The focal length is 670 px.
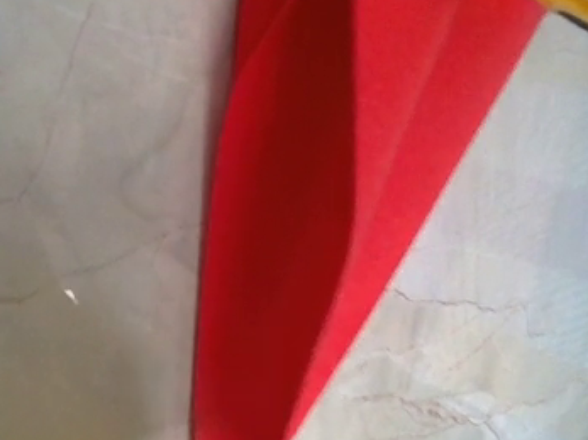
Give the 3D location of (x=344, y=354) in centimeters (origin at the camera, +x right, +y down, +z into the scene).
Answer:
(0.9, 2.6, 12.7)

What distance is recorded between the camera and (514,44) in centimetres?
13.9

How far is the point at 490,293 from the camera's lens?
0.18m

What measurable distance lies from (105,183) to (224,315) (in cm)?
2.8

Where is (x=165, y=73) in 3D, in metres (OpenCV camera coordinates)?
(-0.016, -0.018, 0.081)

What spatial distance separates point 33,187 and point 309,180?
0.04 m

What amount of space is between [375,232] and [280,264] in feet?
0.09

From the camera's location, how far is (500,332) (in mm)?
192

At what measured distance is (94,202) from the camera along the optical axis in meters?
0.08

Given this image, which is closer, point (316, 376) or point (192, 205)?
point (192, 205)

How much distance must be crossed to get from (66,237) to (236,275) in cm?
2.6

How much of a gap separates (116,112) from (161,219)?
0.02 m

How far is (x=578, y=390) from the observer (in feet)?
0.91

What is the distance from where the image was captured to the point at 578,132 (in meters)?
0.19

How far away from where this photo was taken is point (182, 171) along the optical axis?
0.285ft

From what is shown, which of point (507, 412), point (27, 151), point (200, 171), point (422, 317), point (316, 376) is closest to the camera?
point (27, 151)

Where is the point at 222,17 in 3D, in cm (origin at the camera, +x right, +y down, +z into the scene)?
(-0.9, -2.6, 8.5)

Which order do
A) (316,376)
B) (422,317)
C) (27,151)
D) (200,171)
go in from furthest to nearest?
1. (422,317)
2. (316,376)
3. (200,171)
4. (27,151)

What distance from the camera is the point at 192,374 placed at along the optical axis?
0.10 meters

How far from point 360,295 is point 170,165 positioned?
0.05 meters

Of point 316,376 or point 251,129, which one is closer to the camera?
point 251,129

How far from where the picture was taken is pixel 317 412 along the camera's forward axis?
130mm

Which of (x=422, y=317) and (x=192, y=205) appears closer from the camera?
(x=192, y=205)
